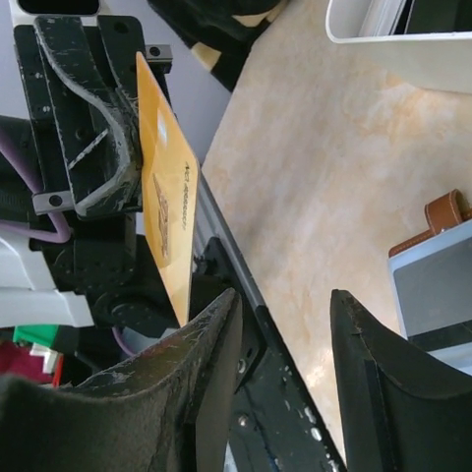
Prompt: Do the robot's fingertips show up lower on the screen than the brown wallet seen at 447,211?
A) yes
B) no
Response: A) yes

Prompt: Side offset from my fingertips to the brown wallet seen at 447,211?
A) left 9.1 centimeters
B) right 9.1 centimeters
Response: B) right 9.1 centimeters

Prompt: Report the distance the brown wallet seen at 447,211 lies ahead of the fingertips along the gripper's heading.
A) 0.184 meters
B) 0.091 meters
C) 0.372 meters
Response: B) 0.091 meters

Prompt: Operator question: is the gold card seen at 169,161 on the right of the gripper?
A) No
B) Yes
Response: A) No

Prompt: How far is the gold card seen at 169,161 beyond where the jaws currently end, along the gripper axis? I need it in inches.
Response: 0.6 inches

